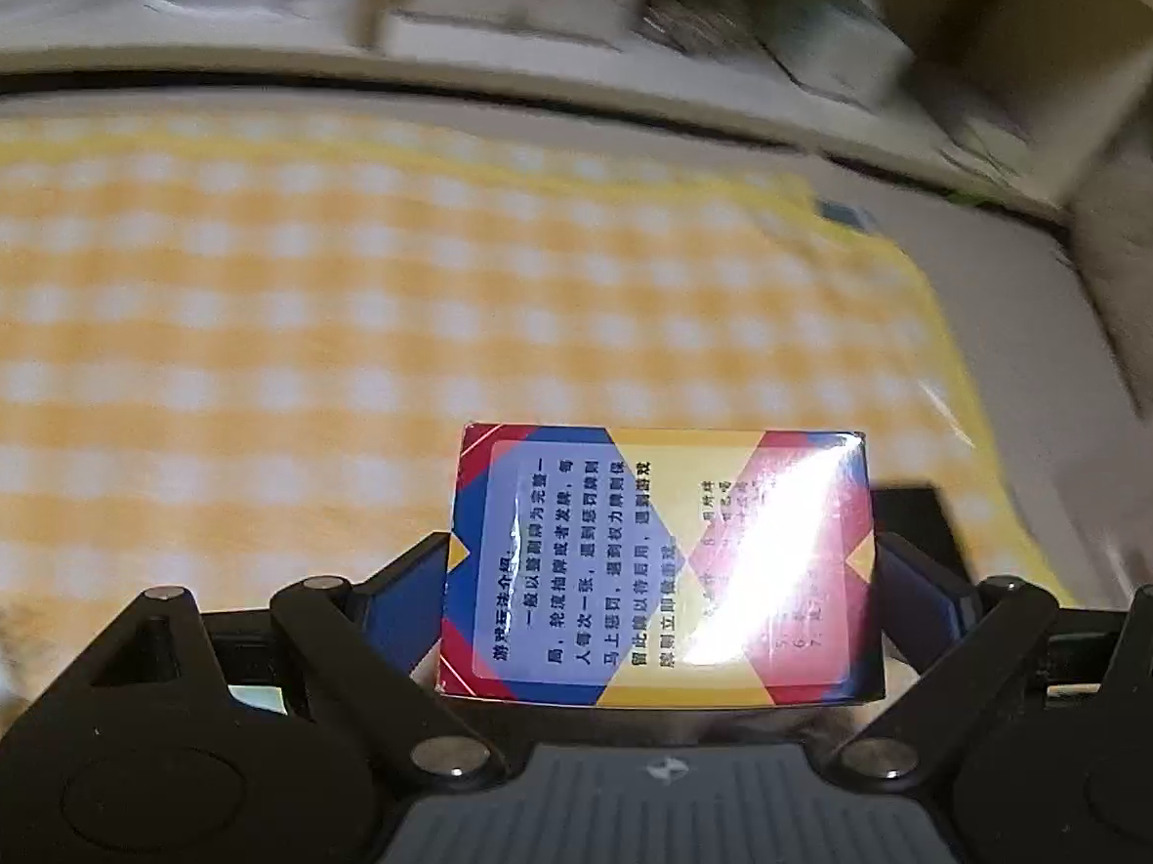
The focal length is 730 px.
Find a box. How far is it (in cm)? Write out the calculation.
Location: (620, 566)
Edge pixels: (449, 563), (870, 572)
Apparent size = √((870 - 449)² + (572 - 563)²) = 421 px
Physical size ≈ 7.9 cm
Depth = focal length × physical size / apparent size = 730 × 7.9 / 421 = 13.7 cm
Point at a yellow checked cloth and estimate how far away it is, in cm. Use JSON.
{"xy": [197, 350], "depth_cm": 25.8}
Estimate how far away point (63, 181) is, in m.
0.261
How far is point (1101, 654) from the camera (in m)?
0.084
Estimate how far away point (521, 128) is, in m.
0.454
